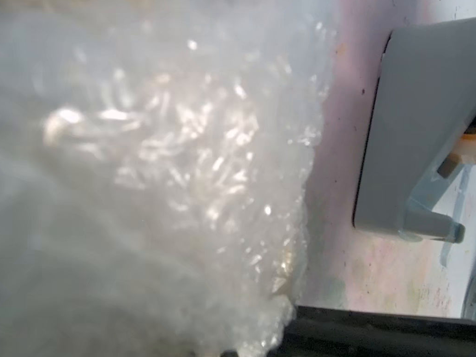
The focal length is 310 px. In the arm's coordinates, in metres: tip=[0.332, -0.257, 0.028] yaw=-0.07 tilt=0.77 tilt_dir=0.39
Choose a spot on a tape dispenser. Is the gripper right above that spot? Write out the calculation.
Tape dispenser: at (439, 110)
Where the gripper would land: (188, 321)
Error right in the image ≈ 0.136 m
Error up in the image ≈ 0.066 m
Image right, in the arm's axes = (cos(yaw), sin(yaw)) = (cos(-0.07), sin(-0.07)) = (0.998, -0.070)
Image up, in the arm's axes = (-sin(yaw), cos(yaw)) = (0.070, 0.998)
Move = error right × image right + error up × image up = 0.136 × (0.998, -0.070) + 0.066 × (0.070, 0.998) = (0.140, 0.056) m
New position = tip + move = (0.332, -0.257) + (0.140, 0.056) = (0.472, -0.201) m
Distance to move = √(0.140² + 0.056²) = 0.151 m
Lined up (within 0.02 m)? 0.151 ≥ 0.02, so no
